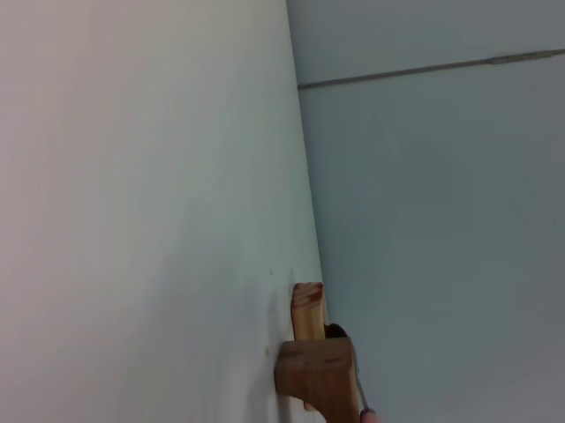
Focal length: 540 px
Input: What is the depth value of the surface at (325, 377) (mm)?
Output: That's 207 millimeters.
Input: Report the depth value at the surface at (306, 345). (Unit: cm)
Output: 23.2 centimeters or so.
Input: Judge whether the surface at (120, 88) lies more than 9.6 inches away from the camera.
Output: Nope.
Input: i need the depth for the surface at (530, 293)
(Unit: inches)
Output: Close to 19.9 inches.
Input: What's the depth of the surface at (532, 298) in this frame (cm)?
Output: The camera is 50.6 centimeters from the surface at (532, 298).
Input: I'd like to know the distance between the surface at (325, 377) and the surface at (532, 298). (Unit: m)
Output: That's roughly 0.372 meters.
